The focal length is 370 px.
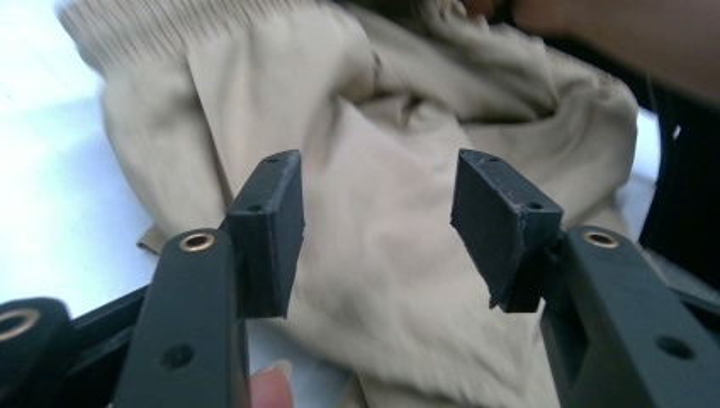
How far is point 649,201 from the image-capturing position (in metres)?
0.295

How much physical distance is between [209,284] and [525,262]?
0.064m

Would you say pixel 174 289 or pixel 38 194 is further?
pixel 38 194

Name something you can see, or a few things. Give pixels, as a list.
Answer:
- shorts [382, 279]

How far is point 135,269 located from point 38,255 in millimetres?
39

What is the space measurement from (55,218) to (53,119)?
0.270 ft

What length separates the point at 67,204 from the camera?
0.585 feet

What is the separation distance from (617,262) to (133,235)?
189 mm

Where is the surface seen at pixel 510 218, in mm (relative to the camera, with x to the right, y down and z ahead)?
(32, 3, 79)

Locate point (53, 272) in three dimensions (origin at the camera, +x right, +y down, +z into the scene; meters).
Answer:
(-0.129, 0.029, 0.154)

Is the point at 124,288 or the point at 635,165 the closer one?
the point at 124,288

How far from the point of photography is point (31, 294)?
0.480ft

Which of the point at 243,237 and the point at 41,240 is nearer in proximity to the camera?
the point at 243,237

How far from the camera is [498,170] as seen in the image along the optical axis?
0.095 m

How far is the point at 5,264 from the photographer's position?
152 mm

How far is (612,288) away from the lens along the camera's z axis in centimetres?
6.1

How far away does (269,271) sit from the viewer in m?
0.079

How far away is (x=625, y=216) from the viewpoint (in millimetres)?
272
